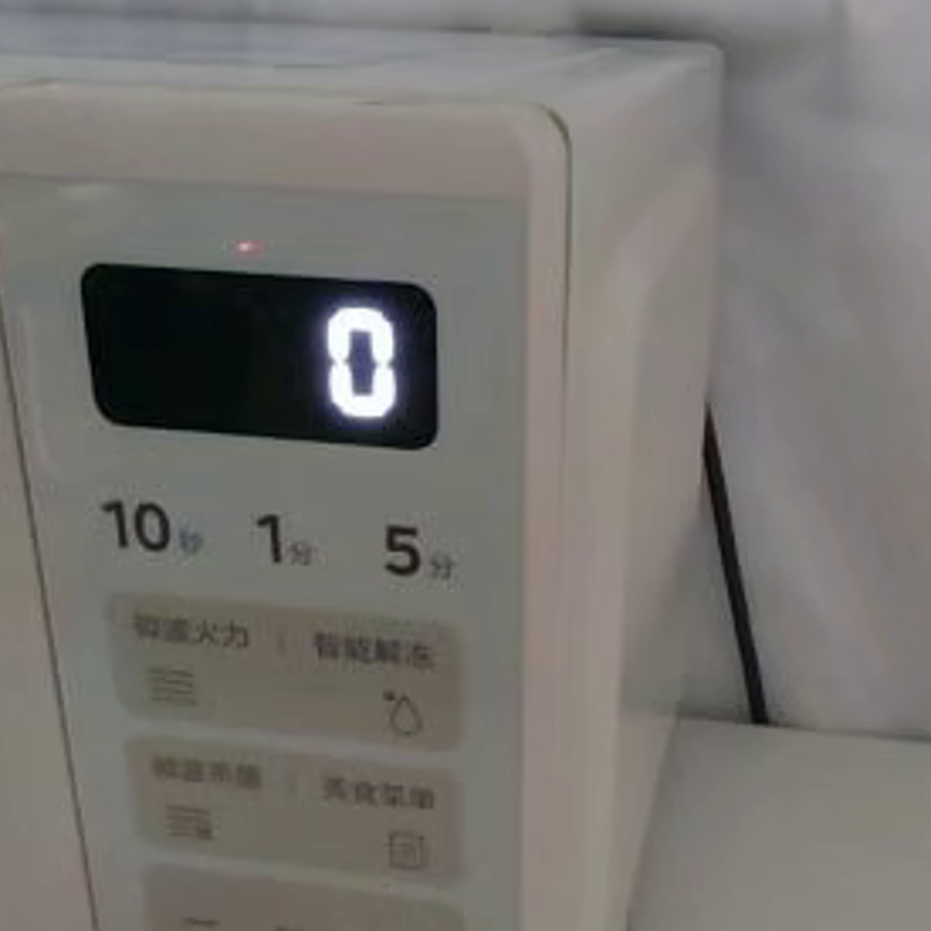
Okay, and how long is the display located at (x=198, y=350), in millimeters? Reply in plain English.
The estimate for the length of the display located at (x=198, y=350) is 51 mm.
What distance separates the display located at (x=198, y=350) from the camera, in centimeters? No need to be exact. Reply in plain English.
The camera is separated from the display located at (x=198, y=350) by 19 cm.
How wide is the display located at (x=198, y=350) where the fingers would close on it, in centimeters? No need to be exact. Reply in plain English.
The width of the display located at (x=198, y=350) is 2 cm.
